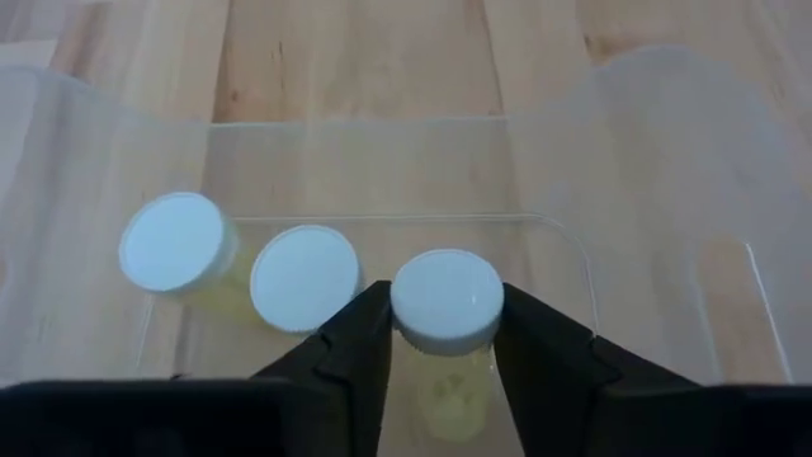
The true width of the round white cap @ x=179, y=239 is twenty-seven millimetres.
